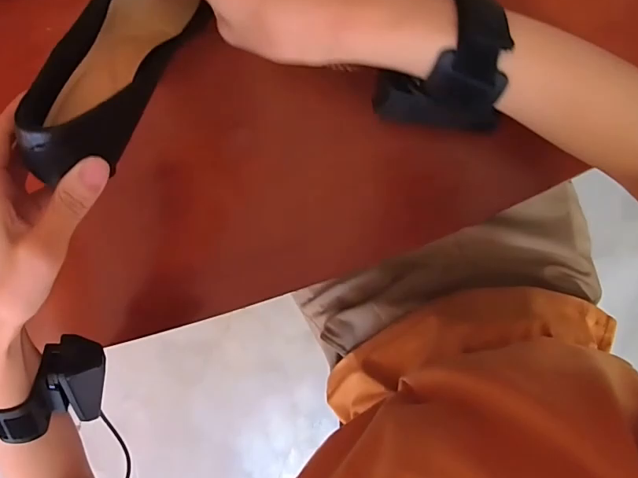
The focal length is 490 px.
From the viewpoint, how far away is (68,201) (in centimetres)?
20.0

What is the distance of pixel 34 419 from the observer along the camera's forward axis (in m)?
0.245

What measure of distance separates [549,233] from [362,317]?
0.226 metres

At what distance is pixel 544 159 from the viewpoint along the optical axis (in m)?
0.287

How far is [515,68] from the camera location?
19.8 cm

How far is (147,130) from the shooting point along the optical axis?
343 millimetres

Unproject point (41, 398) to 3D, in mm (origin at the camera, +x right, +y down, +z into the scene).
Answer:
(-163, 104, 251)

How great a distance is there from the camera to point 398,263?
51.6 cm

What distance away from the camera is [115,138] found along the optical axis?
0.218 m

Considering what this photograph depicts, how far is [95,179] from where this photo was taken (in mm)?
204

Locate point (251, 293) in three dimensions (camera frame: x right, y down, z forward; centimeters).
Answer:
(-4.8, 4.0, 34.8)

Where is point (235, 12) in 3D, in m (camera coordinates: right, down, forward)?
(-0.038, -0.110, 0.215)

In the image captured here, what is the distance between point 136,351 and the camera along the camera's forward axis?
1.172 meters
